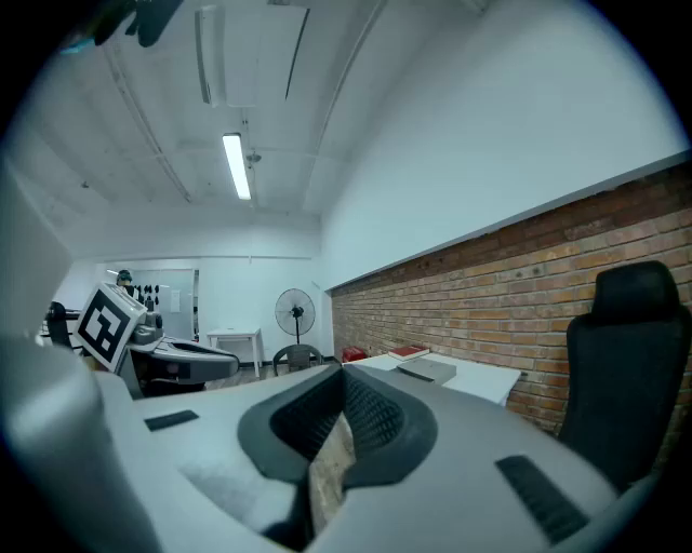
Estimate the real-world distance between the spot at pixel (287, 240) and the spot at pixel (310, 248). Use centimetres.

51 centimetres.

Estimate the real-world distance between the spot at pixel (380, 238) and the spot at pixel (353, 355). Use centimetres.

131 centimetres.

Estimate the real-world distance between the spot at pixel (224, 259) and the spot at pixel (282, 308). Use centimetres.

153 centimetres.

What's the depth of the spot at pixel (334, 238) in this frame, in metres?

2.49 metres.

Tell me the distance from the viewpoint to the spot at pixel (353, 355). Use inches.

69 inches.

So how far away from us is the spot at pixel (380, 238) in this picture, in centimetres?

135 centimetres.

